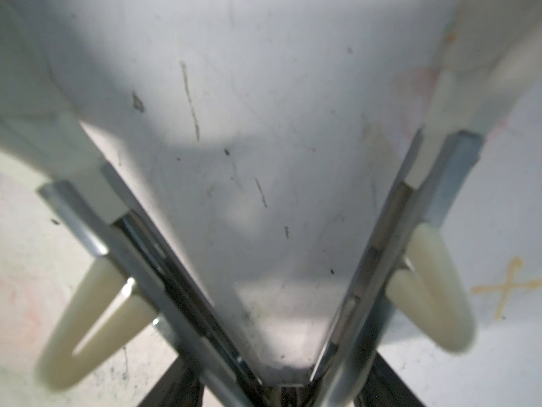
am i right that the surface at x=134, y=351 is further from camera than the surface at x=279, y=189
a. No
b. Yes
b
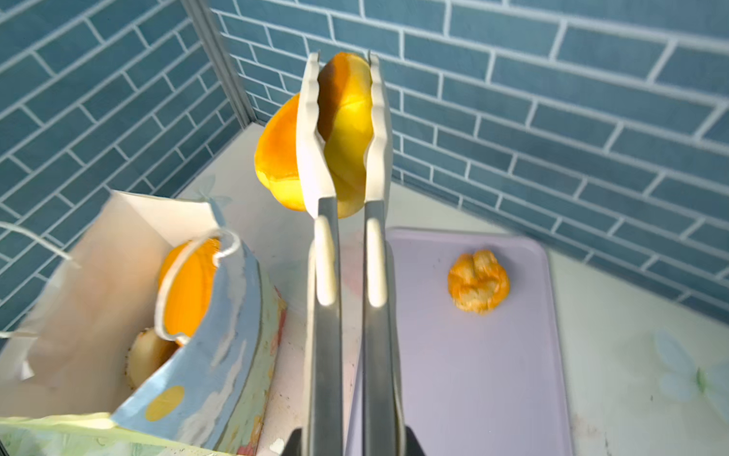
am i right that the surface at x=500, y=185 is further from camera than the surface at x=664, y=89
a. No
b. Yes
b
